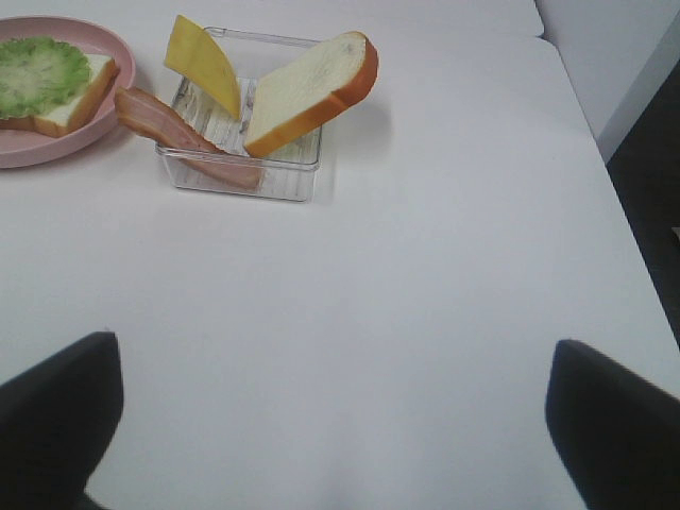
> To keep a tool well away from the reddish-brown bacon strip, on which side of the bread slice at (334, 74) should it wait, right or left in the image?
right
> In a sideways sweep starting at the far left edge of the camera view, does the gripper line up with the reddish-brown bacon strip after or before its current spot?
before
> If you cropped inward from the right edge of this photo, which would be cut off first, the bread slice at (334, 74) or the yellow cheese slice at (194, 55)?
the bread slice
> Looking through the wrist camera, on which side of the gripper would you not find the yellow cheese slice at (194, 55): left or right?
right
